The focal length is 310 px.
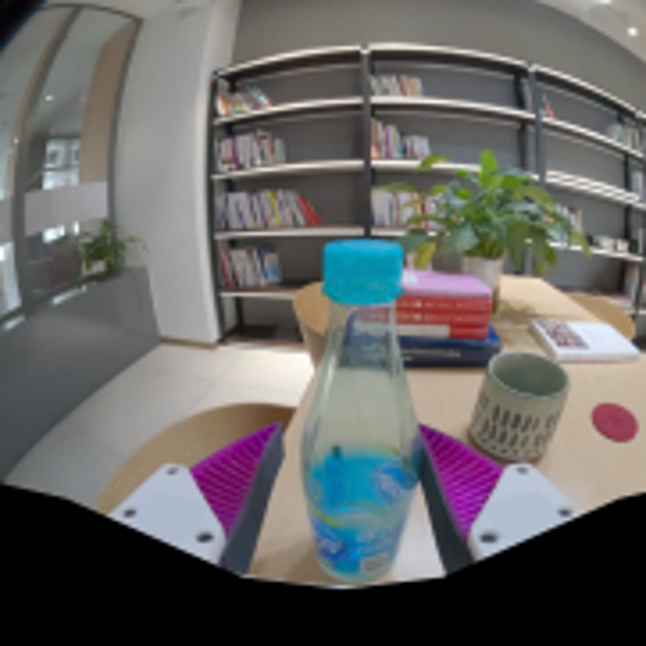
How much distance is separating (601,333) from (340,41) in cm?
237.6

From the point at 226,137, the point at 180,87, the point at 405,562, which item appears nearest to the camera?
the point at 405,562

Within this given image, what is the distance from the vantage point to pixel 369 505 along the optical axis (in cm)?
12.9

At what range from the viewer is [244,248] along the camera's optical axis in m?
2.271

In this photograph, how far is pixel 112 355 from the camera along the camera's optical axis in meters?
1.828

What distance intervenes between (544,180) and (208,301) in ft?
7.773

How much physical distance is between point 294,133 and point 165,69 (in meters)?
1.242

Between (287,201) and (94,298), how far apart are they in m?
1.457

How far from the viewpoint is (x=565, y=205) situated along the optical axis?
157.4cm

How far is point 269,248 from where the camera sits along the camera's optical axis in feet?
7.340

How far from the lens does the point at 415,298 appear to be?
0.441 m

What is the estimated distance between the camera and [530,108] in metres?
1.354

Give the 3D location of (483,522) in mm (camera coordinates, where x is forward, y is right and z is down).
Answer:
(70, 47, 62)

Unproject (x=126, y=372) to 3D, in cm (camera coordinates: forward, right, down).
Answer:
(192.0, -143.6, 38.0)

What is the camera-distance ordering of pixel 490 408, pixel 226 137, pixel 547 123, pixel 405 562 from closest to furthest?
1. pixel 405 562
2. pixel 490 408
3. pixel 547 123
4. pixel 226 137

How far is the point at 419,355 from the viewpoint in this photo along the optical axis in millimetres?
451

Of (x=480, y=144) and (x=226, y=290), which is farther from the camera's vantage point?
(x=226, y=290)

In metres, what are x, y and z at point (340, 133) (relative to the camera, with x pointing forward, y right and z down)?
(1.802, 0.101, -1.255)

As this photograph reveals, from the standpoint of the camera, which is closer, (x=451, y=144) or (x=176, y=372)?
(x=451, y=144)

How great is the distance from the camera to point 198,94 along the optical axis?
5.075ft

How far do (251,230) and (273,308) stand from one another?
724 mm

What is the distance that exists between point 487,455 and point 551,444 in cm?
9.2

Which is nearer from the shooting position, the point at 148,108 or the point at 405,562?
the point at 405,562
